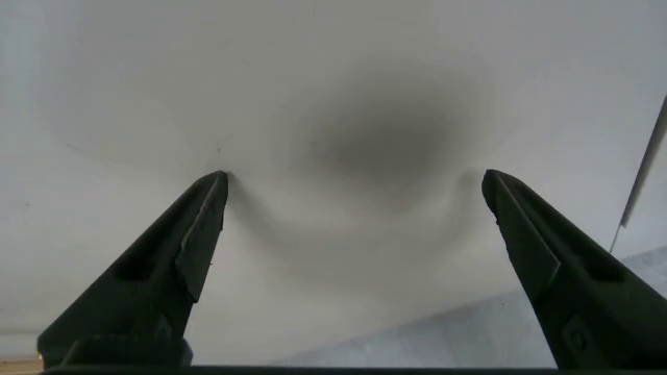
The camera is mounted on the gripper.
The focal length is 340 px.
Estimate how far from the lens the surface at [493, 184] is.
12.2 cm
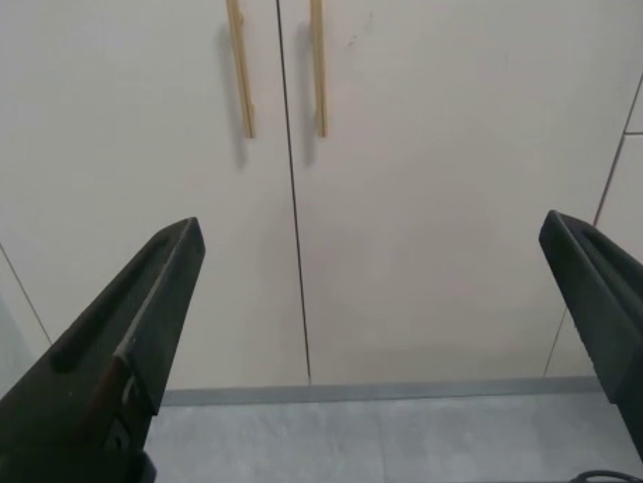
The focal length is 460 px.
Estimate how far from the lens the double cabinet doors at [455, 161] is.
54.8 cm
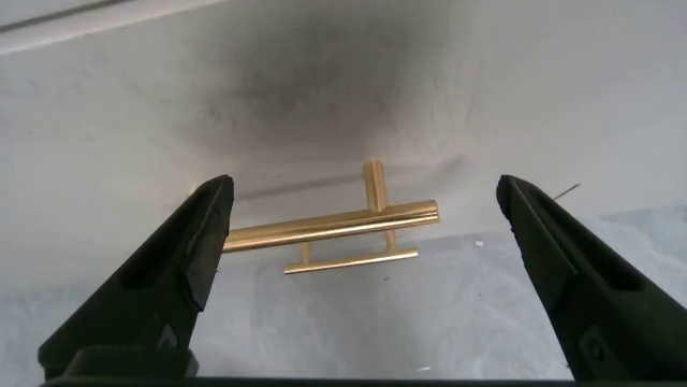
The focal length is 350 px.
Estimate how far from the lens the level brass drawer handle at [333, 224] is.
16.9 cm
